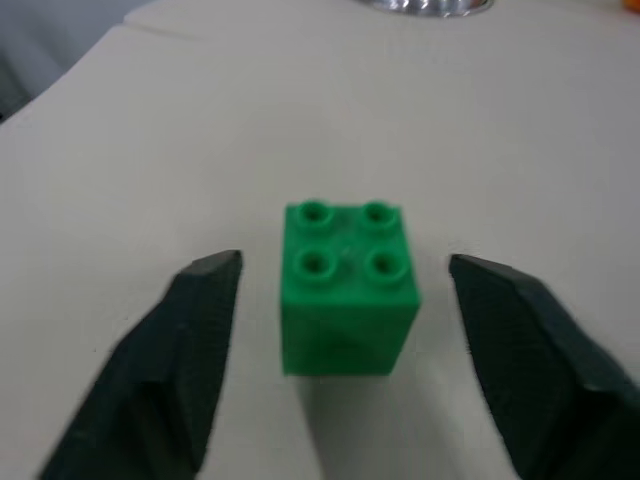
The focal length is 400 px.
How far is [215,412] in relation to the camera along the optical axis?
7.7 cm

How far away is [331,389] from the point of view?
0.353 ft

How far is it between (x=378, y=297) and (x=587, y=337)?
0.039 metres

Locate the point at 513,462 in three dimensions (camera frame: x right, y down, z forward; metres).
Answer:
(0.035, 0.040, 0.071)

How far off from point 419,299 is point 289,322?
0.030 m

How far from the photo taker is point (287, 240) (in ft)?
0.320

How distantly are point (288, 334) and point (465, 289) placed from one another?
4.4cm

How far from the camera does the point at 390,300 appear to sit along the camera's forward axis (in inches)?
3.41

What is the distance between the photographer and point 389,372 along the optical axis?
0.354 ft

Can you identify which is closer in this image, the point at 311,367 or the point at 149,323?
the point at 149,323

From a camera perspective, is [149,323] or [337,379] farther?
[337,379]

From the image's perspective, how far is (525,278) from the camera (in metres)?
0.078

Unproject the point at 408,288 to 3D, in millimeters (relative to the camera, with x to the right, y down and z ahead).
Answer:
(20, 10, 88)

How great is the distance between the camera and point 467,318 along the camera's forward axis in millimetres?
93

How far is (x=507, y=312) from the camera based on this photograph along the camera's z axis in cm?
7.5

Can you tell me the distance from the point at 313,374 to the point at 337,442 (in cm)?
1.9

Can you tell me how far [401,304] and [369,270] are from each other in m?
0.010

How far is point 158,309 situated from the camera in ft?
0.230

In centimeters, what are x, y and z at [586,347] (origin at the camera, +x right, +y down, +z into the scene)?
(4.3, 1.7, 6.2)

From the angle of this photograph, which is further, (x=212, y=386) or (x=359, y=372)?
(x=359, y=372)
